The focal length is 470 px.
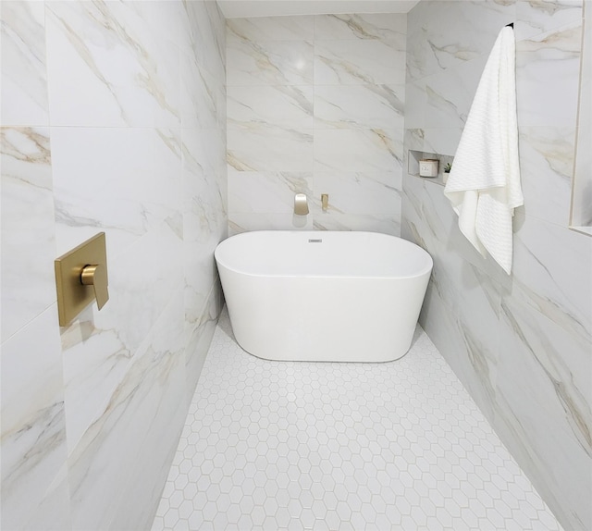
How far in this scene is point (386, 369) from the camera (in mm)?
2830

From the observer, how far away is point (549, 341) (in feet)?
5.74

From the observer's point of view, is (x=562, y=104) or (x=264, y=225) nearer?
(x=562, y=104)

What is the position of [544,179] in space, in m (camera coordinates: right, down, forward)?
(0.94, -0.33, 1.78)

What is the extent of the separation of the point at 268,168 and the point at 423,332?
1781 mm

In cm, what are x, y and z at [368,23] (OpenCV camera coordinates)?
(56, -188, 365)

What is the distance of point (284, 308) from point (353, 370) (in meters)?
0.56

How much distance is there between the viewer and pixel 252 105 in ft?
12.4

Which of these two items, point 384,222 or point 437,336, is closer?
point 437,336

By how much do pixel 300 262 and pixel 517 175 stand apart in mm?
2097

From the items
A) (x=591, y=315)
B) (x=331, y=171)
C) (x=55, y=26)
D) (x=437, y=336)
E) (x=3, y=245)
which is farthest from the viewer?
(x=331, y=171)

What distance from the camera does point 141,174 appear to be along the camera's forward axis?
1538 mm

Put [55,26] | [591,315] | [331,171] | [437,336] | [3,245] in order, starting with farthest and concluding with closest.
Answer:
[331,171] > [437,336] > [591,315] > [55,26] > [3,245]

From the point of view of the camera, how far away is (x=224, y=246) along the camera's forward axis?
3320 millimetres

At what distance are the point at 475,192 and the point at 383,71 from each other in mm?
1957

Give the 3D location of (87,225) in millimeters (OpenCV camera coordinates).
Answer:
(-497, -96, 1119)

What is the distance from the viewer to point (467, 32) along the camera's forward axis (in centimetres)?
250

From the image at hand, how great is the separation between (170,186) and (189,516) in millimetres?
1279

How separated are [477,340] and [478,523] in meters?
0.93

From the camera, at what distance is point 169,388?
6.39ft

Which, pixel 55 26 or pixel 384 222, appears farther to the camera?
pixel 384 222

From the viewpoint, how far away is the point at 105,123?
1238 millimetres

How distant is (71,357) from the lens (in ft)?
3.43
